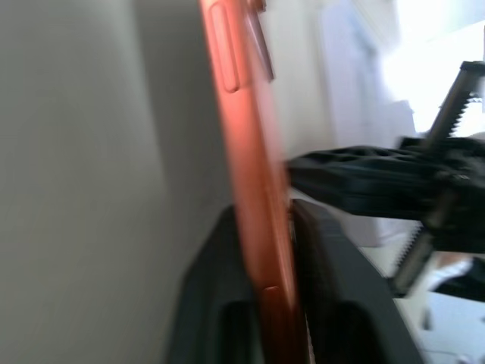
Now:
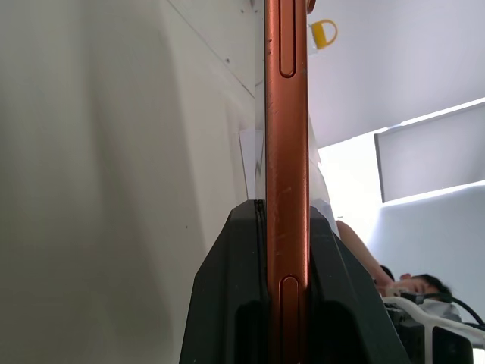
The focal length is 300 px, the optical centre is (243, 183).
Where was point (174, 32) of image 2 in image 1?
out of view
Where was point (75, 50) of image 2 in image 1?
out of view
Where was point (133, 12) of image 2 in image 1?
out of view
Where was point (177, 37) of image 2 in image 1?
out of view
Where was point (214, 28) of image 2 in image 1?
out of view
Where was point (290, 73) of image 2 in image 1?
moved
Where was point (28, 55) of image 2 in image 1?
out of view
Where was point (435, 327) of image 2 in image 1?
out of view
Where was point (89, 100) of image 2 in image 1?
out of view
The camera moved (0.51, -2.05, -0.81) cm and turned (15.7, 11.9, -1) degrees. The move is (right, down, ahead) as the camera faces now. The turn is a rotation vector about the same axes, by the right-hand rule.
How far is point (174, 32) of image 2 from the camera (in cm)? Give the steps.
Match in image 1: out of view, so can't triangulate
Depth by eye: about 20.5 cm
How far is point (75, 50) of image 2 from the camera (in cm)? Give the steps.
Match in image 1: out of view, so can't triangulate
Depth by eye: about 11.8 cm
